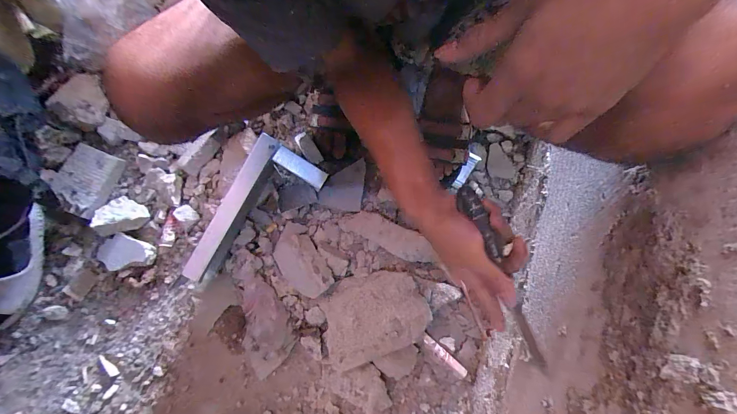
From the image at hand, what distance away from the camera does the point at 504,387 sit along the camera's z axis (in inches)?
19.16

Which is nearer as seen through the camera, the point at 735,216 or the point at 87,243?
the point at 735,216

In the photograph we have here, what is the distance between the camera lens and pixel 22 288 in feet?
2.08

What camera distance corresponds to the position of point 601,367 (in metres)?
0.31

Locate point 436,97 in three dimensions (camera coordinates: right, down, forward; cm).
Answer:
(12.0, -19.3, 58.0)

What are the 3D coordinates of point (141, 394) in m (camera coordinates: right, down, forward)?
(-0.448, 0.370, 0.652)

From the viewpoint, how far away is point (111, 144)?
2.296 ft

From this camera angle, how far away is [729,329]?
8.49 inches

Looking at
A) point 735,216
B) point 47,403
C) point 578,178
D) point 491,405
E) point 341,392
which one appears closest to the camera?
point 735,216

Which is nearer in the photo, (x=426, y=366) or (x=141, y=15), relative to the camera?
(x=426, y=366)

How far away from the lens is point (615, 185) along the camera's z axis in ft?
1.19

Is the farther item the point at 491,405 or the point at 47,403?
the point at 47,403

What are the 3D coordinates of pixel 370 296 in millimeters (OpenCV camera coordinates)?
(3, 165, 606)

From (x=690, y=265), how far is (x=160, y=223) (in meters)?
0.80

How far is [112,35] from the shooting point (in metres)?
0.64

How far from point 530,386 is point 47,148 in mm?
953

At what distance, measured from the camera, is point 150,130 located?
34.4 cm

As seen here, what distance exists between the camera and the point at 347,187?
661 mm

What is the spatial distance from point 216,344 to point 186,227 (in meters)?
0.24

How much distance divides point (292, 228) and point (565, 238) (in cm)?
46.8

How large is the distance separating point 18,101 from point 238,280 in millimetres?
458

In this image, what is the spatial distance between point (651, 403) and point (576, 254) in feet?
0.60

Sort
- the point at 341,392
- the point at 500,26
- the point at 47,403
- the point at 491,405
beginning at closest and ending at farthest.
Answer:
the point at 500,26 < the point at 491,405 < the point at 341,392 < the point at 47,403
